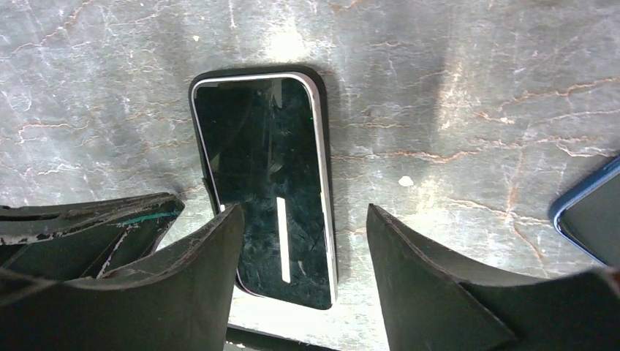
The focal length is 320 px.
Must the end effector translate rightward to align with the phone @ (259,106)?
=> no
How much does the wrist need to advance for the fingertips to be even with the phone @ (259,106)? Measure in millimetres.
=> That'd be 47 mm.
